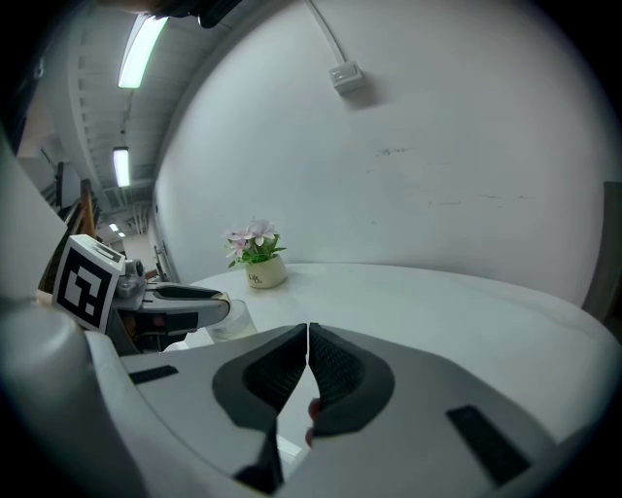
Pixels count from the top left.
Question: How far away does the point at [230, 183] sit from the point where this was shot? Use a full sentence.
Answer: The distance between the lens and the point at [230, 183] is 63.8 centimeters.

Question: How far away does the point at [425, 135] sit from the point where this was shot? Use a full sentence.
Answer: The distance between the lens and the point at [425, 135] is 24.8 centimeters.

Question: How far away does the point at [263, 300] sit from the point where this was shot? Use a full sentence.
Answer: The distance between the lens and the point at [263, 300] is 34.0 centimeters.

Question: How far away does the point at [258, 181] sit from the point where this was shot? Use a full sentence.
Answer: The distance between the lens and the point at [258, 181] is 54.6 centimeters.

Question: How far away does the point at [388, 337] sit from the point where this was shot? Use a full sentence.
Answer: The distance between the lens and the point at [388, 337] is 17.4 centimeters.

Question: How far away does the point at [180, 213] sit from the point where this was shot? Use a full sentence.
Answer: The distance between the lens and the point at [180, 213] is 119.5 centimeters.

